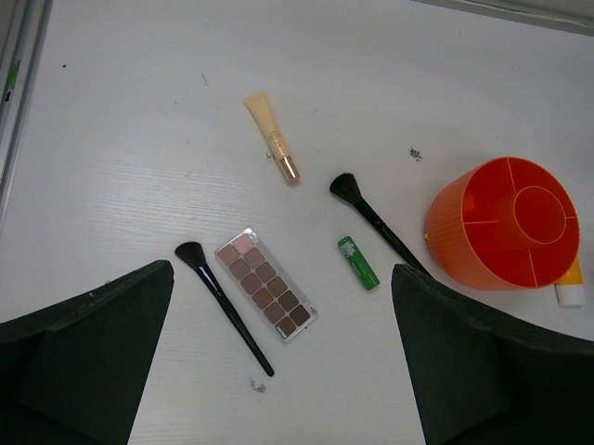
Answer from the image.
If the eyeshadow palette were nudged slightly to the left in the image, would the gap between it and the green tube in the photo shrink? no
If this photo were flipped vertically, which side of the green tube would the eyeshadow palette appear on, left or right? left
